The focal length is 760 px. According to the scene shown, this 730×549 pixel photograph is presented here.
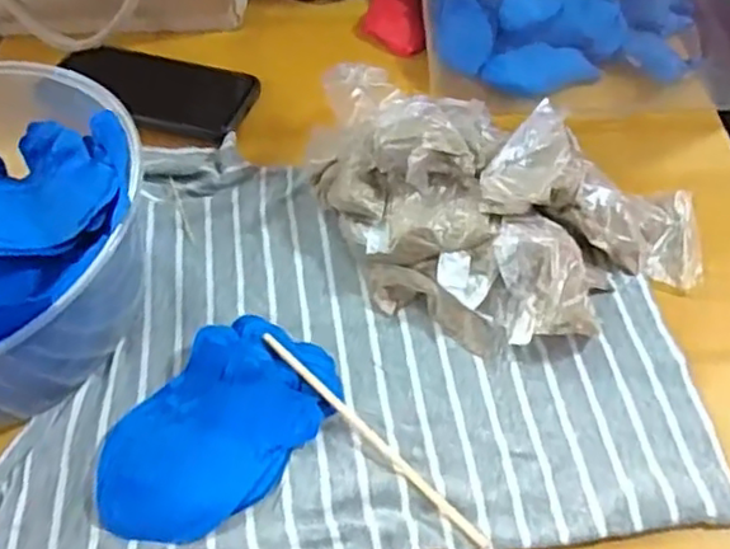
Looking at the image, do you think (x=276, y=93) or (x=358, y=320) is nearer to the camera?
(x=358, y=320)

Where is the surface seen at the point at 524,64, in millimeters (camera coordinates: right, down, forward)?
(129, -169, 589)

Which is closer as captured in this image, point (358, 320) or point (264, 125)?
point (358, 320)

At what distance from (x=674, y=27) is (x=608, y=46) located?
76mm

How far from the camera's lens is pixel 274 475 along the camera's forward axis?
428 millimetres

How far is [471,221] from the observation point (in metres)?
0.474

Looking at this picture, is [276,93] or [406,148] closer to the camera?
[406,148]

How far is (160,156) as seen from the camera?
54.9 cm

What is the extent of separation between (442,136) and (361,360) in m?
0.149

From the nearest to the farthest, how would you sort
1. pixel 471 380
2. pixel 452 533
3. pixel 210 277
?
pixel 452 533 < pixel 471 380 < pixel 210 277

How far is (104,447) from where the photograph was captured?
43.5 cm

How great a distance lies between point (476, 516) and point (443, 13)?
1.236 feet

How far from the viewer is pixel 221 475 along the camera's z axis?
42.6 centimetres

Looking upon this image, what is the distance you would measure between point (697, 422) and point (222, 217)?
327mm

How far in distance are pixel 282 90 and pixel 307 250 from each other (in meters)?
0.166

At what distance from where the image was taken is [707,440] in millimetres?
430

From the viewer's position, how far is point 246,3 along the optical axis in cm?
66.9

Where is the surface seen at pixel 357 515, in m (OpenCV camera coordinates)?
(-0.003, 0.123, 0.413)

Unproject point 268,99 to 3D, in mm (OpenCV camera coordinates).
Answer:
(-78, -142, 605)

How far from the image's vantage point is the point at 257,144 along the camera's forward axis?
567 millimetres

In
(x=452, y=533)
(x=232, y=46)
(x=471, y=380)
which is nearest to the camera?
(x=452, y=533)

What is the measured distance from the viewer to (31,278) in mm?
460

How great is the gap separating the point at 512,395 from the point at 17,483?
0.273 meters
